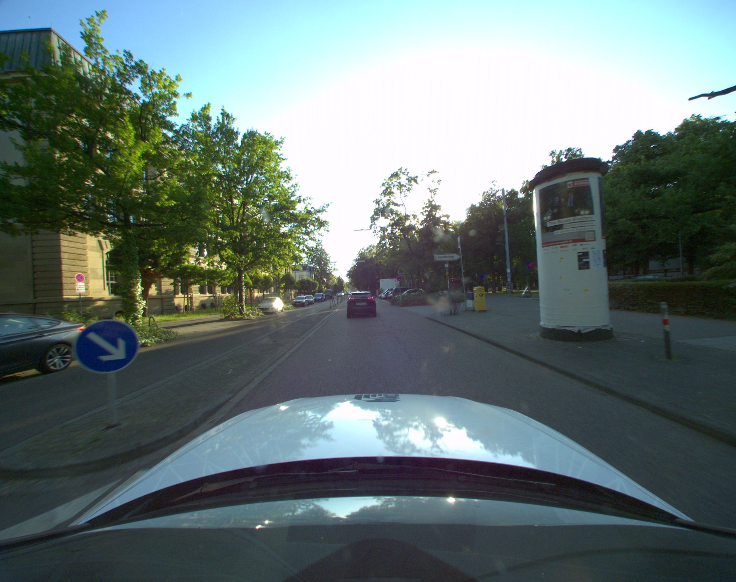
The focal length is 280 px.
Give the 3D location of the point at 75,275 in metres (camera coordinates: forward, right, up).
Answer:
(18.85, -20.41, 0.92)

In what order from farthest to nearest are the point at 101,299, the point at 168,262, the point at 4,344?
the point at 101,299
the point at 168,262
the point at 4,344

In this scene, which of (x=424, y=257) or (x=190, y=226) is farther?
(x=424, y=257)

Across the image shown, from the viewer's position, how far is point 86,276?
19715 mm

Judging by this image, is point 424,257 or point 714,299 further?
point 424,257

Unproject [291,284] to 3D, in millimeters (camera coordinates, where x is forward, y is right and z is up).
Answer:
(55639, -16436, 1027)

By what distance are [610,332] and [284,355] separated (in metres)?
8.08

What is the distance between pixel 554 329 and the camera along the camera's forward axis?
22.2 feet

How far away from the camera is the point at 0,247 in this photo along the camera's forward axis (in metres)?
18.2

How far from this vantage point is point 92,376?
19.7 feet

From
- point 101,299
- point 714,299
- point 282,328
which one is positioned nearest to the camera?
point 714,299

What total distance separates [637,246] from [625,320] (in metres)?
28.2

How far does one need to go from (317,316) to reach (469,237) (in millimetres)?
19685

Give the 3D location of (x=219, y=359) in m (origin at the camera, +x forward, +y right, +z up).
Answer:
(6.62, -3.68, -1.66)

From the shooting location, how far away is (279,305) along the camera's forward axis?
2583 centimetres

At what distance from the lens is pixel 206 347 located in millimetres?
8643

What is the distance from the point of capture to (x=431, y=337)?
340 inches

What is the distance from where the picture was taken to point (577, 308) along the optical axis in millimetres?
6435

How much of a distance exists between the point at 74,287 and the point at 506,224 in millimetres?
36225

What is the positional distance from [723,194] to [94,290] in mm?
37939

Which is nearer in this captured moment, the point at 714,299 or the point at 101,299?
the point at 714,299

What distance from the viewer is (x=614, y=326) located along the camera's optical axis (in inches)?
302

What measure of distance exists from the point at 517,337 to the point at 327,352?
507 centimetres
